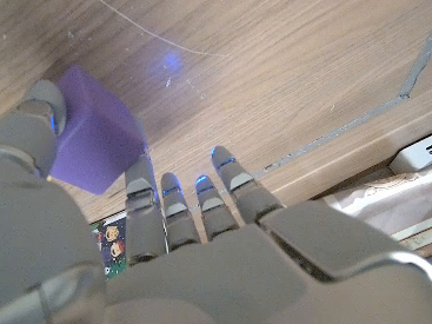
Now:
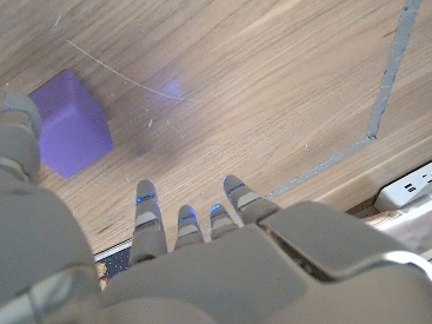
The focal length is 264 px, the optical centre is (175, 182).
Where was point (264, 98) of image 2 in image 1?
[297, 52]
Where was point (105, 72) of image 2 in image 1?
[119, 21]
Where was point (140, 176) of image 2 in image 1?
[155, 140]
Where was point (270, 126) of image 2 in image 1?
[298, 85]
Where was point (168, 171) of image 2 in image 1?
[185, 134]
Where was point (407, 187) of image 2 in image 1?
[429, 149]
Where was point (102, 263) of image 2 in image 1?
[114, 226]
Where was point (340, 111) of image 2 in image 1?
[377, 67]
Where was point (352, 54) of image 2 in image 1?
out of view
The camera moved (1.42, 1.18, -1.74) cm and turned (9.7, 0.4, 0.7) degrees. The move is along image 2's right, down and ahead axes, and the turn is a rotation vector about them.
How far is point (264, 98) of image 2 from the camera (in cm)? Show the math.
Same point in image 1: (297, 52)
Lens distortion: small, but non-square pixels can throw off triangulation
Depth by eye ≈ 25.0 cm
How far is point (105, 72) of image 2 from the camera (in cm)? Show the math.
Same point in image 1: (119, 21)
Lens distortion: small, but non-square pixels can throw off triangulation
Depth by eye ≈ 18.3 cm
